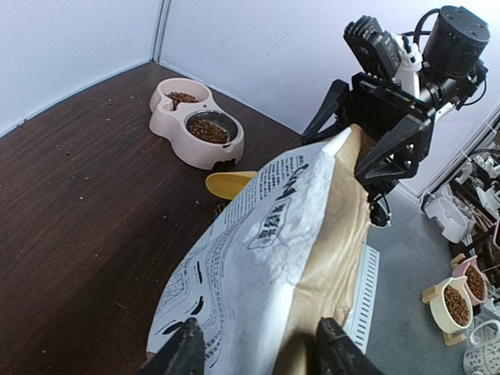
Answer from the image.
* **TCP lateral offset to the yellow scoop (cm; count right as positive):** -6
* **axial distance tip to the yellow scoop (cm):** 36
